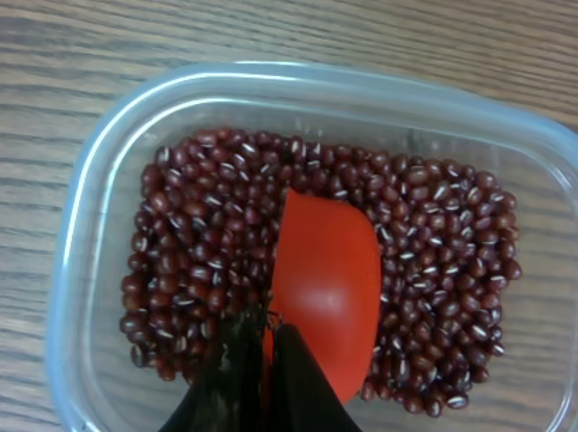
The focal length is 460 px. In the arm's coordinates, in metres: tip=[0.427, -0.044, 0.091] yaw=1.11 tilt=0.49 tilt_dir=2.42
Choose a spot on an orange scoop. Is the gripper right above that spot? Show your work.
Orange scoop: at (327, 251)
Going straight down, the gripper lands at: (249, 286)
Error right in the picture ≈ 0.016 m
Error up in the picture ≈ 0.017 m
Picture right, in the arm's axes = (cos(yaw), sin(yaw)) = (cos(1.11), sin(1.11)) = (0.445, 0.896)
Picture up, in the arm's axes = (-sin(yaw), cos(yaw)) = (-0.896, 0.445)
Move = error right · picture right + error up · picture up = 0.016 · (0.445, 0.896) + 0.017 · (-0.896, 0.445) = (-0.008, 0.022) m
New position = tip + move = (0.427, -0.044) + (-0.008, 0.022) = (0.419, -0.022) m
Length of the move = √((-0.008)² + 0.022²) = 0.023 m
Lined up (within 0.02 m)? 0.023 ≥ 0.02, so no
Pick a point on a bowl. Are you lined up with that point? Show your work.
Bowl: at (550, 391)
Going straight down, the gripper lands at: (249, 286)
Error right in the picture ≈ 0.138 m
Error up in the picture ≈ -0.056 m
Picture right, in the arm's axes = (cos(yaw), sin(yaw)) = (cos(1.11), sin(1.11)) = (0.445, 0.896)
Picture up, in the arm's axes = (-sin(yaw), cos(yaw)) = (-0.896, 0.445)
Move = error right · picture right + error up · picture up = 0.138 · (0.445, 0.896) + (-0.056) · (-0.896, 0.445) = (0.112, 0.099) m
New position = tip + move = (0.427, -0.044) + (0.112, 0.099) = (0.539, 0.055) m
Length of the move = √(0.112² + 0.099²) = 0.149 m
Lined up (within 0.02 m)? 0.149 ≥ 0.02, so no
